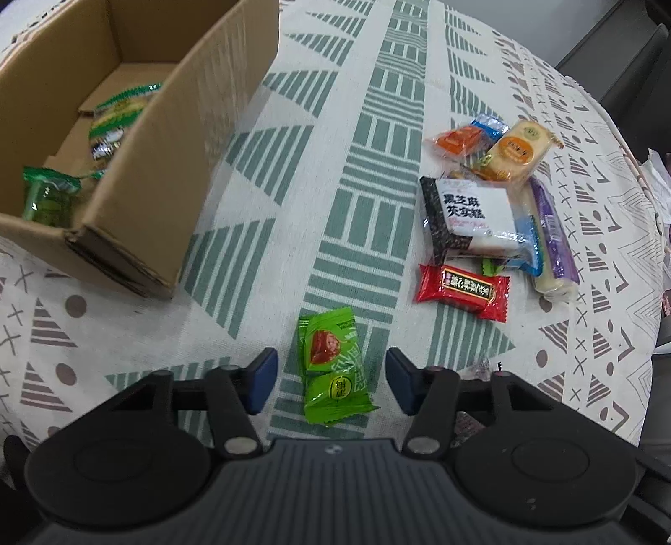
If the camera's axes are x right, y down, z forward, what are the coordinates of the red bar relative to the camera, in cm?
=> 7.7, 0.8, 17.6
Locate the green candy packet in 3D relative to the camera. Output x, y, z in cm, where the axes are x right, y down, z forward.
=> 0.0, 4.1, 13.7
